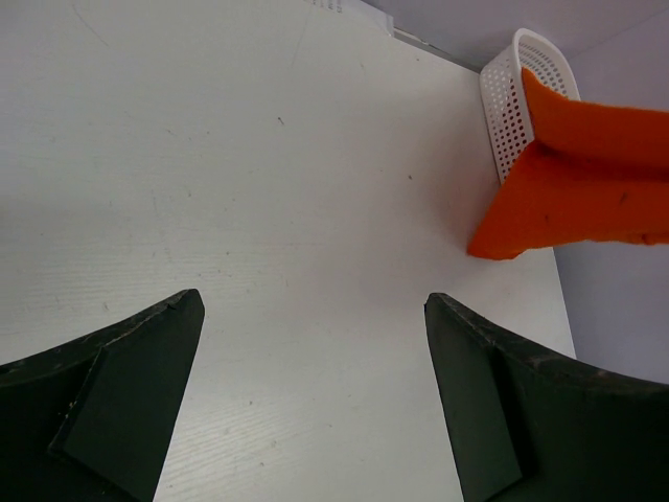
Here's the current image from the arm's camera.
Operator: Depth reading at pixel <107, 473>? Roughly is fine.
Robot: About 9 cm.
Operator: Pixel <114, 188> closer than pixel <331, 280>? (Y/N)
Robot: Y
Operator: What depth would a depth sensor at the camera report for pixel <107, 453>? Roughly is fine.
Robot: Close to 9 cm.
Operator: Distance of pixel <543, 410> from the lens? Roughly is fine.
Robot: It's 7 cm away.
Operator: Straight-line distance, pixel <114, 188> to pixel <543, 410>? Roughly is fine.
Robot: Just about 35 cm.
